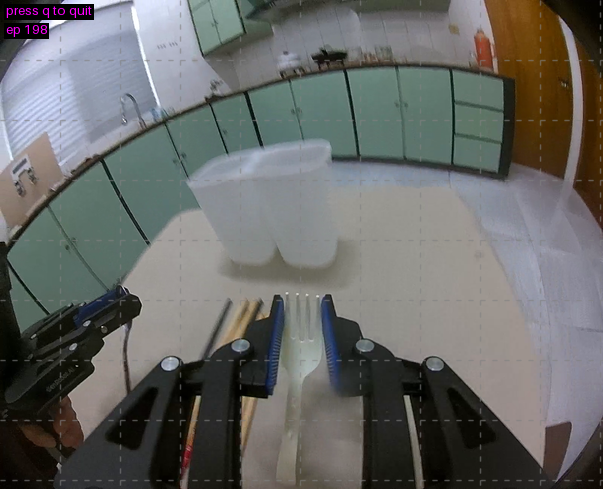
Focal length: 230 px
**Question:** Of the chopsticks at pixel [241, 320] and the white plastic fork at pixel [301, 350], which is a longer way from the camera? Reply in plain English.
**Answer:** The chopsticks is further away.

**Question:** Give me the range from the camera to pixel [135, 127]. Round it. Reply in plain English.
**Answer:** It's 135 cm away.

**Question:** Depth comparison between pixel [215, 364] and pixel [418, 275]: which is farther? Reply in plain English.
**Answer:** It's pixel [418, 275].

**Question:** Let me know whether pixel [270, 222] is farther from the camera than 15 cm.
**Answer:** yep

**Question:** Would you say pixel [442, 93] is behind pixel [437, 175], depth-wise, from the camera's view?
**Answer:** nope

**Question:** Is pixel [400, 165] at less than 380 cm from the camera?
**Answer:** yep

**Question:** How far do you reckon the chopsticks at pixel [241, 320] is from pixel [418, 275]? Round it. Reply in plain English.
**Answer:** 19 cm

